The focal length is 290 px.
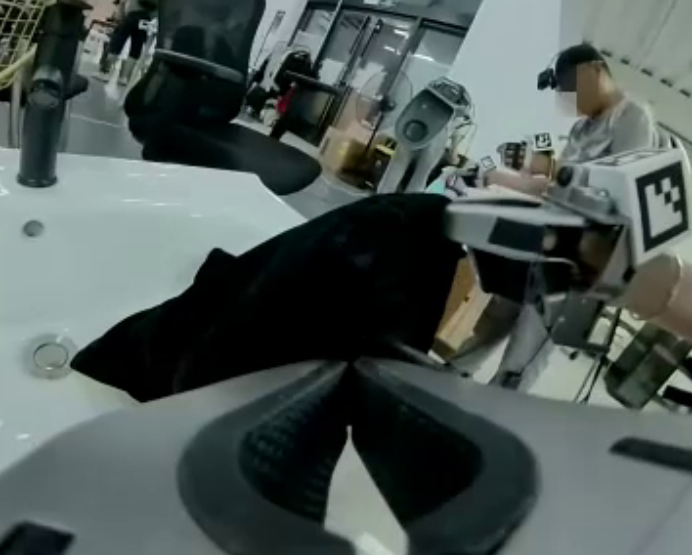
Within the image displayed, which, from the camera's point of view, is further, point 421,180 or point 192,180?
point 421,180

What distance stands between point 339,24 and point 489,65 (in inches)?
106.14

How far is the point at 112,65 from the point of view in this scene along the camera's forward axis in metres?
2.689

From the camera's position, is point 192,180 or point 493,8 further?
point 493,8

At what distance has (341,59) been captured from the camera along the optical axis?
389.2cm

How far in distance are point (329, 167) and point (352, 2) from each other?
2.959 m

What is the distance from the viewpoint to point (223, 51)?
0.807m

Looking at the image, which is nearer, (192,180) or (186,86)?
(192,180)

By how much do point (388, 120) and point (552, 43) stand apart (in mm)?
2243

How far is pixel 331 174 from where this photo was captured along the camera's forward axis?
337.4 centimetres

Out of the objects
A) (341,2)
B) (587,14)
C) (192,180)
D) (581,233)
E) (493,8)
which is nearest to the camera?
(581,233)

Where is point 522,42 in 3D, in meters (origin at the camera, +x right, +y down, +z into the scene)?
(2.115, -2.636, 2.428)

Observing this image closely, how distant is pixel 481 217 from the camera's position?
18.6 centimetres

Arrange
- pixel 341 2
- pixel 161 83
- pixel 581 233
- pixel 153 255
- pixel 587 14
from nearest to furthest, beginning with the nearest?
pixel 581 233 → pixel 153 255 → pixel 161 83 → pixel 587 14 → pixel 341 2

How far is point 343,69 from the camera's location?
12.782ft

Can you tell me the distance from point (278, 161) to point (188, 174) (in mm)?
473

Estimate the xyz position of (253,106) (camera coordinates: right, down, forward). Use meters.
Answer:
(-1.544, -2.736, 4.150)

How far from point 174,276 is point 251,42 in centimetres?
109.2

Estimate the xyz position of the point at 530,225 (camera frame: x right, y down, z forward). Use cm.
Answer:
(12.3, -3.0, 17.6)

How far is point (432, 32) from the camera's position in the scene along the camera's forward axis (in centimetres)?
318.9

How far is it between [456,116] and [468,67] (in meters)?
2.017

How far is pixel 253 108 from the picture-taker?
4.175 meters

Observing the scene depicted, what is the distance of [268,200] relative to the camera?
0.484 meters
